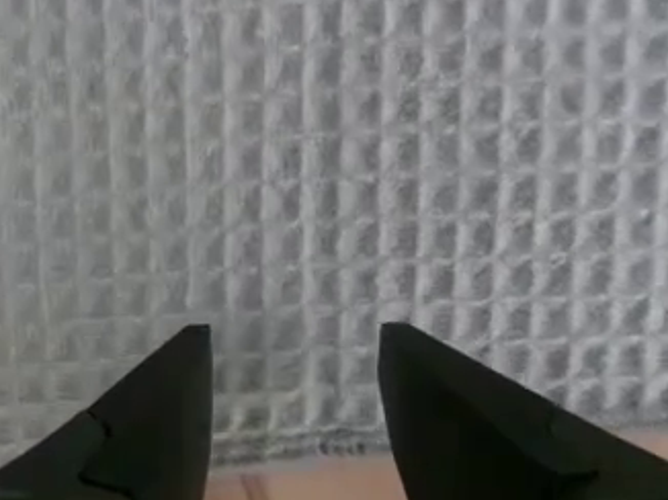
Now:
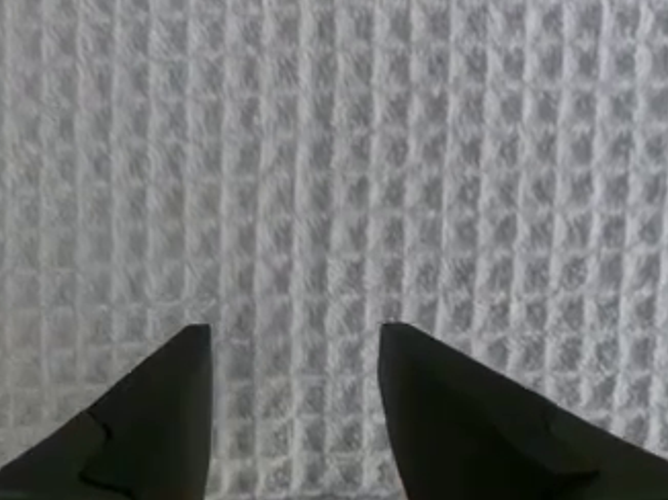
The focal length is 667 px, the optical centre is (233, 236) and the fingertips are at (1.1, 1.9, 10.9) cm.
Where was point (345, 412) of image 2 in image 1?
[360, 344]
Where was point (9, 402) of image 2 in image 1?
[12, 381]
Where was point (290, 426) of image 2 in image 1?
[303, 359]
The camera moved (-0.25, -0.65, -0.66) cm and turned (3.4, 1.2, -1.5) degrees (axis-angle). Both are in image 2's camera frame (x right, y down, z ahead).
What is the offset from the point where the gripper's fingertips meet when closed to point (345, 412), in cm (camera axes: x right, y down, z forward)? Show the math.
In image 1: (360, 344)
Lens distortion: small, but the point shifts too little to triangulate reliably
Depth by eye ≈ 12.6 cm
Right of the camera = (x − centre x) × depth / focal length = (345 − 233) × 12.6 / 667 = 2.1 cm
Down from the camera = (y − centre y) × depth / focal length = (412 − 236) × 12.6 / 667 = 3.3 cm
From the fingertips = (right, down, depth) − fingertips = (2.1, 3.3, 12.6) − (1.1, 1.9, 10.9) = (1.0, 1.4, 1.7) cm
Would the fingertips close on that exact spot? no
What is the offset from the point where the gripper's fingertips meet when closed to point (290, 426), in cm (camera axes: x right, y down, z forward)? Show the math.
In image 1: (303, 359)
Lens distortion: small
Without the rotation = (303, 359) rotated by (-3.4, -1.2, 1.5) degrees = (286, 402)
Disparity in y = 402 − 426 = -24 px
Pixels from centre = 402 − 236 = 166 px
Depth = (focal length × move down − pixels from centre × move ahead) / disparity = (667 × (-0.65) − 166 × (-0.66)) / (-24) = (-433.55 − (-109.56)) / (-24) = -323.99 / (-24) = 13.5 cm
Right of the camera = (x − centre x) × depth / focal length = (290 − 233) × 13.5 / 667 = 1.2 cm
Down from the camera = (y − centre y) × depth / focal length = (426 − 236) × 13.5 / 667 = 3.8 cm
From the fingertips = (right, down, depth) − fingertips = (1.2, 3.8, 13.5) − (1.1, 1.9, 10.9) = (0.1, 1.9, 2.6) cm
Would the fingertips close on that exact spot? no
